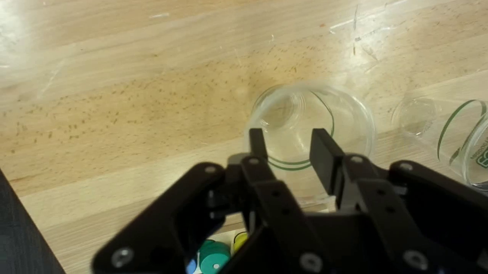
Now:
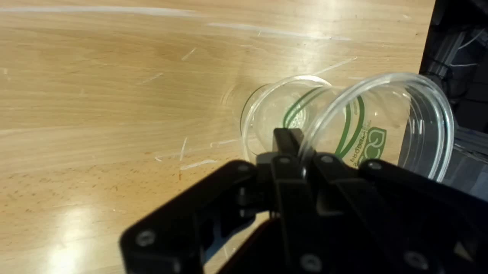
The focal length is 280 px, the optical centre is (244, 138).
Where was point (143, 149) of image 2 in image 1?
[316, 25]
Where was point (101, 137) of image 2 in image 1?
[278, 17]
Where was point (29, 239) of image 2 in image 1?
[228, 133]
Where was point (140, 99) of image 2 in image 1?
out of view
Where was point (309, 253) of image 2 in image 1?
on the gripper
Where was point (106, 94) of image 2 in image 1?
out of view
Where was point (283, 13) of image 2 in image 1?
out of view
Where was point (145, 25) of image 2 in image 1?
out of view
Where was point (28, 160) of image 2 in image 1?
[220, 50]
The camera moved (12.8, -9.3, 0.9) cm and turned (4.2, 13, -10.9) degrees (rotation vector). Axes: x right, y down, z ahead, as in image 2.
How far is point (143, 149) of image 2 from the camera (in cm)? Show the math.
In image 1: (316, 25)
Lens distortion: small
Corrected for the turn = (316, 25) rotated by (-4.2, -13, 10.9) degrees = (267, 61)
Parallax in x = 267 - 143 = 124 px
Pixels from centre = 267 - 244 = 23 px
Depth = (focal length * move right - pixels from centre * move ahead) / parallax = (280 * 12.8 - 23 * 0.9) / 124 = (3584 - 20.7) / 124 = 3563.3 / 124 = 28.7 cm
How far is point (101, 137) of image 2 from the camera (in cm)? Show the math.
In image 1: (278, 17)
Lens distortion: small
Corrected for the turn = (278, 17) rotated by (-4.2, -13, 10.9) degrees = (234, 44)
Parallax in x = 234 - 101 = 133 px
Pixels from centre = 234 - 244 = -10 px
Depth = (focal length * move right - pixels from centre * move ahead) / parallax = (280 * 12.8 - (-10) * 0.9) / 133 = (3584 - (-9)) / 133 = 3593 / 133 = 27.0 cm
